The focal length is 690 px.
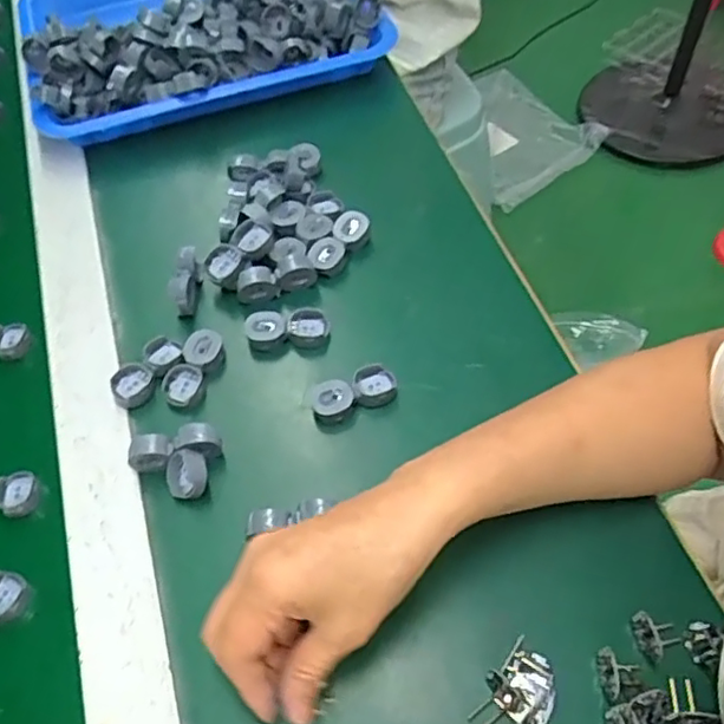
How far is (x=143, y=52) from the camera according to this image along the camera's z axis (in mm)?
605

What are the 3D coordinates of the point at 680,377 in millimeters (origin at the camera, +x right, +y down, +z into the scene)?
(173, 9, 382)

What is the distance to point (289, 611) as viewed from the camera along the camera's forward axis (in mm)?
310

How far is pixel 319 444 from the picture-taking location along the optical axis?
0.459 m

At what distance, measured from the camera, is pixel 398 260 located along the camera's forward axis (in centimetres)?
52.6

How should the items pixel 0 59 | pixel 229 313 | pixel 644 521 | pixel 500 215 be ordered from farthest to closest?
1. pixel 500 215
2. pixel 0 59
3. pixel 229 313
4. pixel 644 521

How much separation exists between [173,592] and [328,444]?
13.6cm

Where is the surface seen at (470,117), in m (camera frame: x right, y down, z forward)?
(0.163, -0.369, 1.077)

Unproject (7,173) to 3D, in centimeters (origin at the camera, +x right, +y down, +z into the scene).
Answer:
(-31.5, -16.8, 61.0)

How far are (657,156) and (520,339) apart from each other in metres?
1.300

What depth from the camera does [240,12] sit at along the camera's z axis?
62.9 cm

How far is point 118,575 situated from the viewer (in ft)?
1.297

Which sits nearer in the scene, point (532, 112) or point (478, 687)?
point (478, 687)

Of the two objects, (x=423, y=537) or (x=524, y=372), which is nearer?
(x=423, y=537)

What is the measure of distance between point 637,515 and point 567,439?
8.3cm

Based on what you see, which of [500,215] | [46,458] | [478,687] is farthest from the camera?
[500,215]

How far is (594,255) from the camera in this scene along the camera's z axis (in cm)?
158.0

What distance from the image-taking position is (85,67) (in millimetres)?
592

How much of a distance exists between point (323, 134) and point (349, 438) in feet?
0.905

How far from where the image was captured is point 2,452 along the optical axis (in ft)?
1.470

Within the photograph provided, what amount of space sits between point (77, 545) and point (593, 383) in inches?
12.49

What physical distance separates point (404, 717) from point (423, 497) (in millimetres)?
119

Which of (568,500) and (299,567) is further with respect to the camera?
(568,500)
